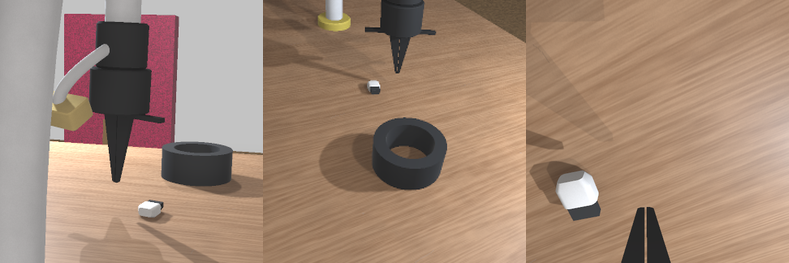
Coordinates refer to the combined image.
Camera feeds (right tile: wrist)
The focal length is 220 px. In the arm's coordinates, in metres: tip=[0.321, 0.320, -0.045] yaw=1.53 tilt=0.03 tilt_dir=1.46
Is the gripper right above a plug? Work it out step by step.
Plug: pixel (578, 195)
Spot straight below the gripper: (643, 171)
Error right in the picture ≈ -0.045 m
Error up in the picture ≈ -0.008 m
Picture right, in the arm's axes = (cos(yaw), sin(yaw)) = (cos(1.53), sin(1.53)) = (0.041, 0.999)
Picture up, in the arm's axes = (-sin(yaw), cos(yaw)) = (-0.999, 0.041)
Move = error right × picture right + error up × picture up = -0.045 × (0.041, 0.999) + (-0.008) × (-0.999, 0.041) = (0.006, -0.045) m
Goal = tip + move = (0.321, 0.320) + (0.006, -0.045) = (0.327, 0.275) m
Length of the move = √(0.006² + (-0.045)²) = 0.045 m
Lined up (within 0.02 m)? 0.045 ≥ 0.02, so no
